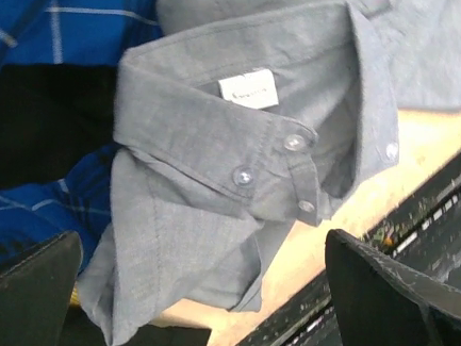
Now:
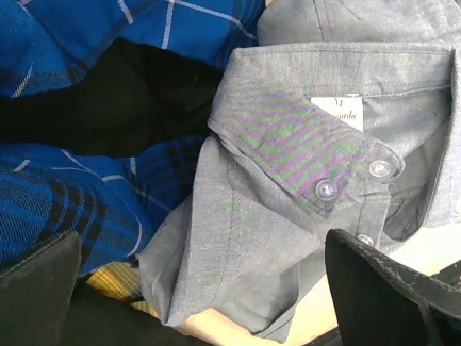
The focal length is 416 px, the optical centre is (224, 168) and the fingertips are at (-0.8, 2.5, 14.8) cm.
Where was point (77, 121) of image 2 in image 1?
out of view
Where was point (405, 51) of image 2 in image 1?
[299, 15]
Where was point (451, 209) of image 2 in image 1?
[382, 157]
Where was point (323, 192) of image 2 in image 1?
[242, 179]
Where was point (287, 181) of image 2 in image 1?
[206, 176]
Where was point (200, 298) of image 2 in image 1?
[142, 312]
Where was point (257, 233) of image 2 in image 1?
[185, 235]
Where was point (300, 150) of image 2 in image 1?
[210, 144]
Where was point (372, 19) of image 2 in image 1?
out of view
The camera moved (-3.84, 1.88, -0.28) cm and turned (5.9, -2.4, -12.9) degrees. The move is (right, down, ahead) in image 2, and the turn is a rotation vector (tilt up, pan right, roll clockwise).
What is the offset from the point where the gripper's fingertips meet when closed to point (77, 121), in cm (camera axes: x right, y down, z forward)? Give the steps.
In image 1: out of view, so can't triangulate
Depth by eye: about 25.0 cm
Right of the camera = (x - centre x) * depth / focal length = (77 - 224) * 25.0 / 416 = -8.8 cm
Down from the camera = (y - centre y) * depth / focal length = (121 - 168) * 25.0 / 416 = -2.8 cm
From the fingertips = (right, down, depth) - fingertips = (-8.8, -2.8, 25.0) - (-0.8, 2.5, 14.8) = (-8.0, -5.3, 10.2) cm
Between the fingers? no
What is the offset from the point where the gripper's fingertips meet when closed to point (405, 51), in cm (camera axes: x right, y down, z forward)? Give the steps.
In image 1: (299, 15)
Lens distortion: small
With the camera's turn undone = (299, 15) rotated by (-5.9, 2.4, 12.9) degrees = (342, 82)
Disparity in x = 342 - 405 = -63 px
Pixels from centre = 342 - 224 = 118 px
Depth = (focal length * move right - pixels from centre * move ahead) / disparity = (416 * (-3.84) - 118 * (-0.28)) / (-63) = (-1597.44 - (-33.04)) / (-63) = -1564.4 / (-63) = 24.8 cm
Right of the camera = (x - centre x) * depth / focal length = (405 - 224) * 24.8 / 416 = 10.8 cm
Down from the camera = (y - centre y) * depth / focal length = (51 - 168) * 24.8 / 416 = -7.0 cm
From the fingertips = (right, down, depth) - fingertips = (10.8, -7.0, 24.8) - (-0.8, 2.5, 14.8) = (11.6, -9.5, 10.0) cm
Between the fingers? no
